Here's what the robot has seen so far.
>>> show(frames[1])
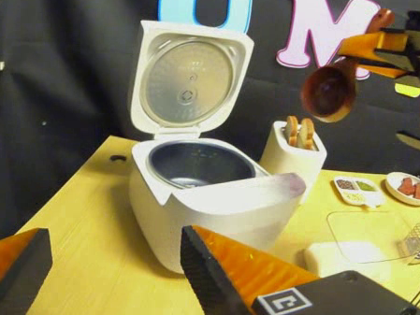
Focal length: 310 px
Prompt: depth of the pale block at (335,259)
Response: 20.5 inches

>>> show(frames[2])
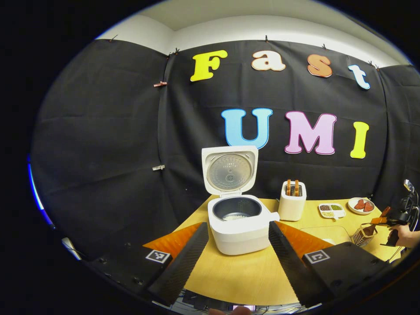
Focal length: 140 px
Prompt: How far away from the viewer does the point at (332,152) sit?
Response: 24.0 inches

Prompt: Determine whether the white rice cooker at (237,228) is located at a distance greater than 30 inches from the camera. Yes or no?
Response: No

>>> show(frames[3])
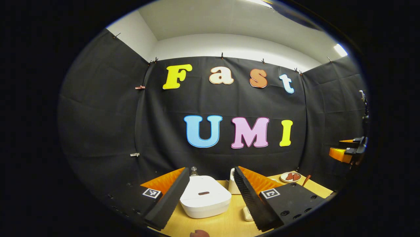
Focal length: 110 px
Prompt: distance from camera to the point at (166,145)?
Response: 33.8 inches

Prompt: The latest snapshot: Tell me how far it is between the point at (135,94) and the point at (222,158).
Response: 42.7 inches

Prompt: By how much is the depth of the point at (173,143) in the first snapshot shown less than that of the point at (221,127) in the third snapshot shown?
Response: 10.6 inches

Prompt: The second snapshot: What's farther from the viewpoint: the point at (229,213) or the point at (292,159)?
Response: The point at (292,159)

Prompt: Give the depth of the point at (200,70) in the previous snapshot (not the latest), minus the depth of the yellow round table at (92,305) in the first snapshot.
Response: 19.8 inches

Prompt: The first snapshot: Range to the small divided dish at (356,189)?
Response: 32.5 inches

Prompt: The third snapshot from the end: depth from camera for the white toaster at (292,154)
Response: 26.4 inches

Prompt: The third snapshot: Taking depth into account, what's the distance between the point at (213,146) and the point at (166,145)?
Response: 16.4 inches

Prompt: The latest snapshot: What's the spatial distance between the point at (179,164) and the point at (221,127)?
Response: 21.2 inches

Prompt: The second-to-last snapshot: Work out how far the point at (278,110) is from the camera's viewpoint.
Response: 29.2 inches

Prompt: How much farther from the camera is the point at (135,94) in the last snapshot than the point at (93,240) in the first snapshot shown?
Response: 13.2 inches

